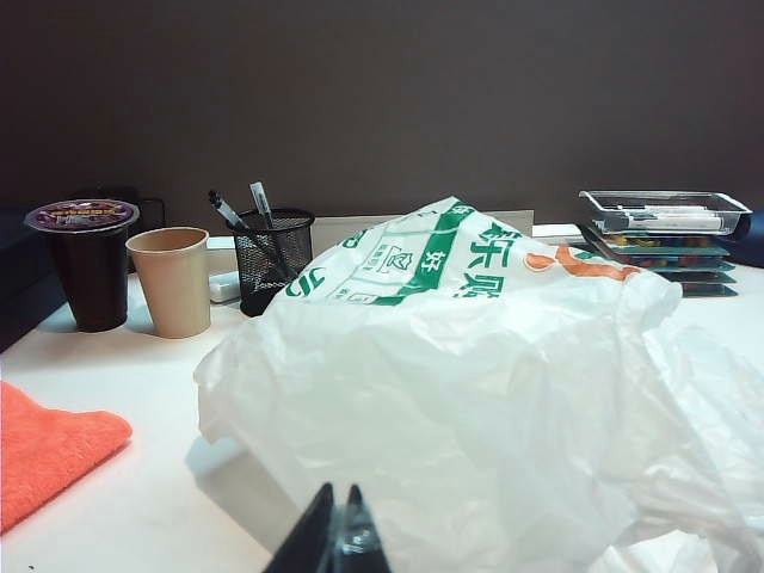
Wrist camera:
the orange cloth at pixel (48, 445) left-right offset:
Left: 218 millimeters
the bag at pixel (501, 382) left-right offset:
Right: 60 millimeters
the orange cloth at pixel (48, 445) camera range:
357 millimeters
fingertip plane to the bag at pixel (501, 382):
141 millimeters
